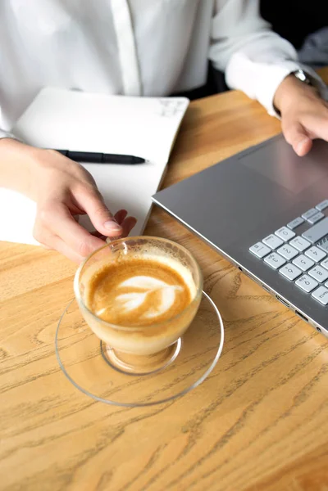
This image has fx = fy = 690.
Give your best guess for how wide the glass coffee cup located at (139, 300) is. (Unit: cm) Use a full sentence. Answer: The width across the glass coffee cup located at (139, 300) works out to 9.8 centimeters.
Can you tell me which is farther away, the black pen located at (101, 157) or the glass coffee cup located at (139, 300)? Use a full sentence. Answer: Of the pair the black pen located at (101, 157) and the glass coffee cup located at (139, 300), the one farther out is the black pen.
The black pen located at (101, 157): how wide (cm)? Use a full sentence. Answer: From the image, the width of the black pen located at (101, 157) is estimated at 1.1 centimeters.
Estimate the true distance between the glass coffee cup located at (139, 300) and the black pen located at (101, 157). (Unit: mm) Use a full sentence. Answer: The estimated distance from the black pen located at (101, 157) to the glass coffee cup located at (139, 300) is 255 millimeters.
